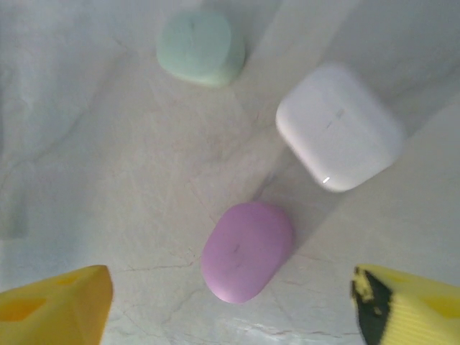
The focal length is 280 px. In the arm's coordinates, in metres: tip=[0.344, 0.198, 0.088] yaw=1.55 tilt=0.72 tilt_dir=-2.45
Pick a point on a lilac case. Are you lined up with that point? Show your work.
Lilac case: at (248, 250)
Spot straight below the gripper: (294, 244)
Offset right in the picture ≈ -0.020 m
Offset up in the picture ≈ -0.002 m
Picture right, in the arm's axes = (cos(yaw), sin(yaw)) = (cos(1.55), sin(1.55)) = (0.021, 1.000)
Picture up, in the arm's axes = (-sin(yaw), cos(yaw)) = (-1.000, 0.021)
Move = offset right · picture right + offset up · picture up = -0.020 · (0.021, 1.000) + (-0.002) · (-1.000, 0.021) = (0.002, -0.020) m
Target = tip + move = (0.344, 0.198) + (0.002, -0.020) = (0.346, 0.178) m
Length of the move = √(0.002² + (-0.020)²) = 0.02010 m
Lined up (within 0.02 m)? 0.02010 ≥ 0.02, so no
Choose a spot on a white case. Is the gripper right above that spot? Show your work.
White case: at (338, 126)
Spot straight below the gripper: (294, 244)
Offset right in the picture ≈ 0.027 m
Offset up in the picture ≈ 0.059 m
Picture right, in the arm's axes = (cos(yaw), sin(yaw)) = (cos(1.55), sin(1.55)) = (0.021, 1.000)
Picture up, in the arm's axes = (-sin(yaw), cos(yaw)) = (-1.000, 0.021)
Move = offset right · picture right + offset up · picture up = 0.027 · (0.021, 1.000) + 0.059 · (-1.000, 0.021) = (-0.058, 0.028) m
Target = tip + move = (0.344, 0.198) + (-0.058, 0.028) = (0.286, 0.226) m
Length of the move = √((-0.058)² + 0.028²) = 0.064 m
Lined up (within 0.02 m)? 0.064 ≥ 0.02, so no
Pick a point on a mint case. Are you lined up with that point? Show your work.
Mint case: at (202, 47)
Spot straight below the gripper: (294, 244)
Offset right in the picture ≈ -0.046 m
Offset up in the picture ≈ 0.114 m
Picture right, in the arm's axes = (cos(yaw), sin(yaw)) = (cos(1.55), sin(1.55)) = (0.021, 1.000)
Picture up, in the arm's axes = (-sin(yaw), cos(yaw)) = (-1.000, 0.021)
Move = offset right · picture right + offset up · picture up = -0.046 · (0.021, 1.000) + 0.114 · (-1.000, 0.021) = (-0.115, -0.044) m
Target = tip + move = (0.344, 0.198) + (-0.115, -0.044) = (0.229, 0.154) m
Length of the move = √((-0.115)² + (-0.044)²) = 0.123 m
Lined up (within 0.02 m)? 0.123 ≥ 0.02, so no
